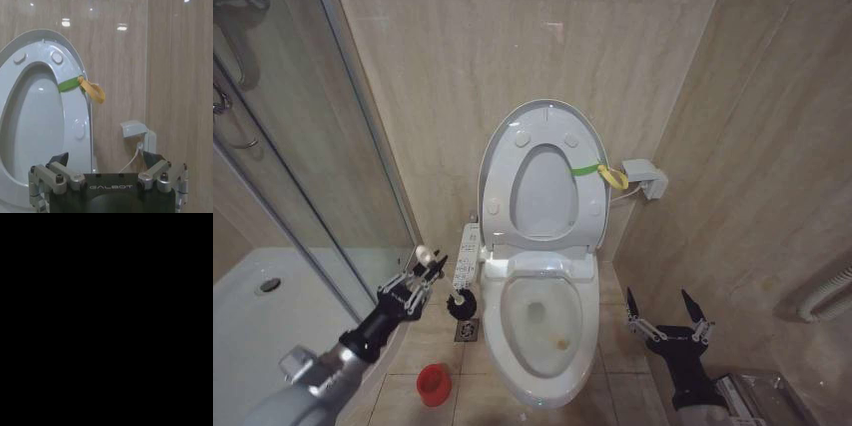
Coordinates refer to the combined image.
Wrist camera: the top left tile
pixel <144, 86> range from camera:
833 millimeters.
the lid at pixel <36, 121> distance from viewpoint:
528 millimeters.
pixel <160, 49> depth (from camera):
733 millimeters.
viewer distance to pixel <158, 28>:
758 millimeters.
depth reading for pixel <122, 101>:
817 millimeters.
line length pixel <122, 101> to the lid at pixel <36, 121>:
440 millimeters.
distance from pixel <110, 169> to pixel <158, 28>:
579 millimeters.
